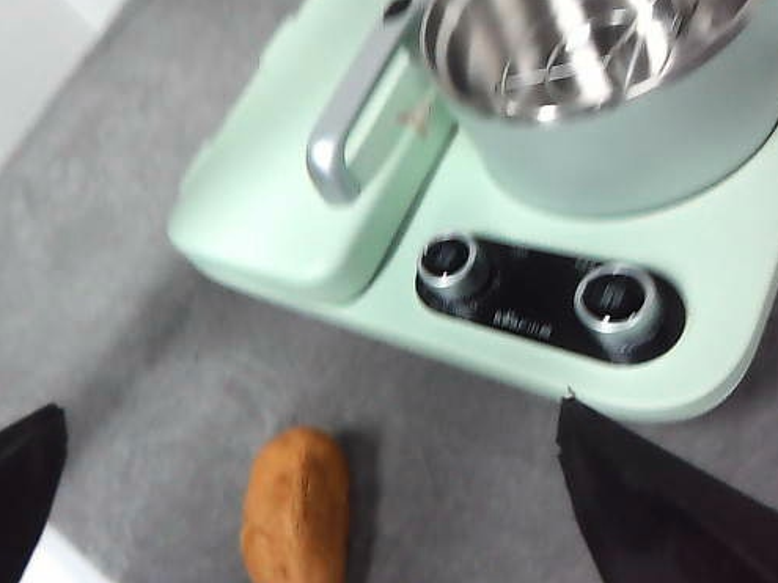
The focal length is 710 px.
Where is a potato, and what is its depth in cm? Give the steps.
Location: (293, 539)
Opposite edges: (242, 520), (348, 520)
Size in pixels = 348 − 242 = 106 px
Physical size ≈ 5.7 cm
Depth = focal length × physical size ÷ size in pixels = 710 × 5.7 ÷ 106 = 38.2 cm
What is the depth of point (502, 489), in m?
0.365
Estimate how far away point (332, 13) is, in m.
0.504
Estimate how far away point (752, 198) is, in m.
0.318
